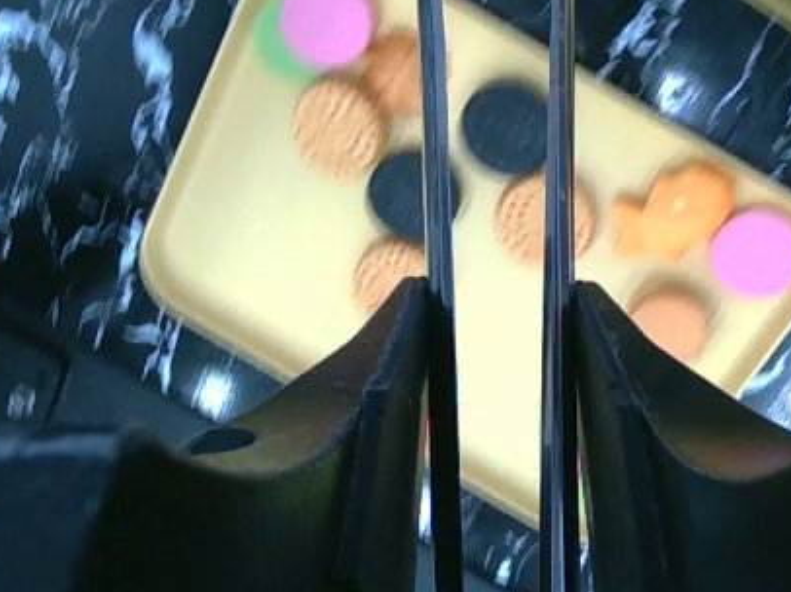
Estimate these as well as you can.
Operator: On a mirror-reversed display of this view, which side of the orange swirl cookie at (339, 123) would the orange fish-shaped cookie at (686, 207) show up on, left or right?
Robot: left
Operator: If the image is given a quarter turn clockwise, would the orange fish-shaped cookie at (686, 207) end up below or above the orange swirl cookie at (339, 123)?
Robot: below
